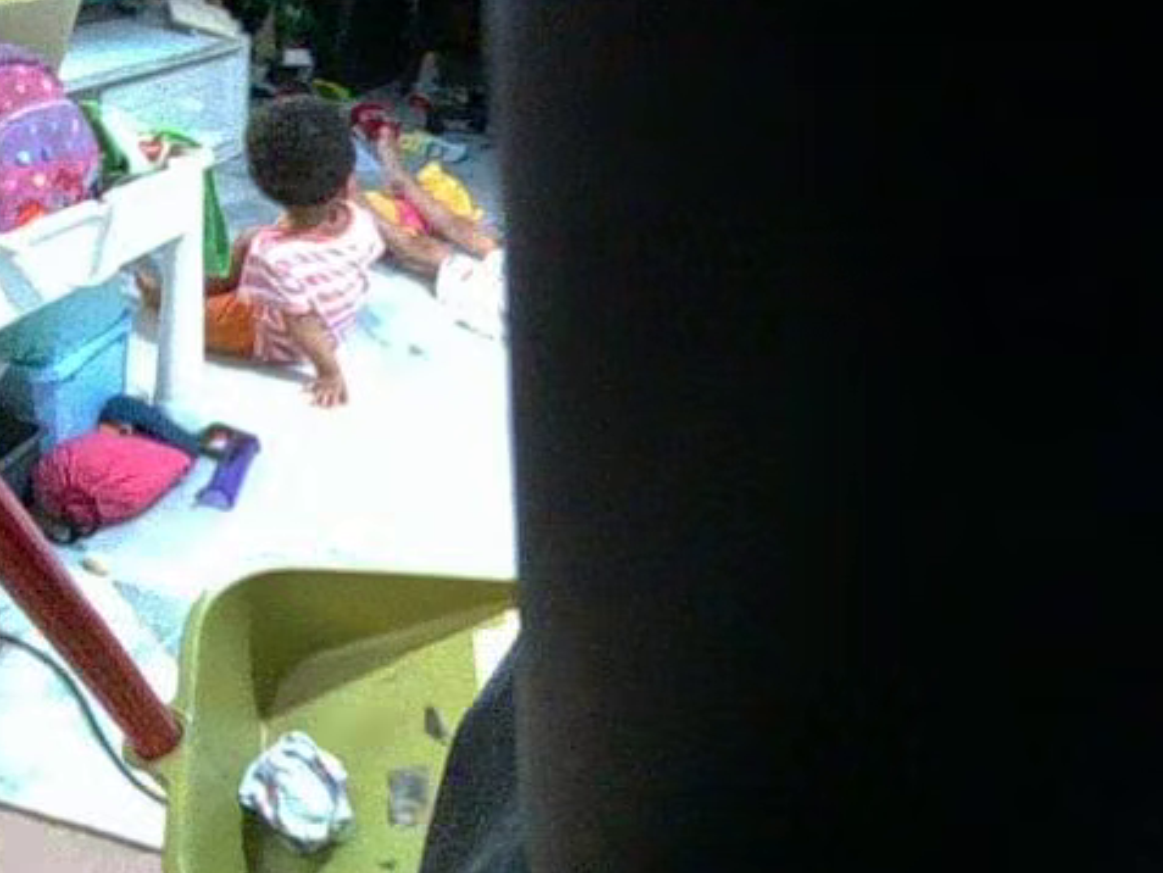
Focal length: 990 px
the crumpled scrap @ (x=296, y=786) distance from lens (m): 0.52
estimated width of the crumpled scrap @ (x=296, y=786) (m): 0.06
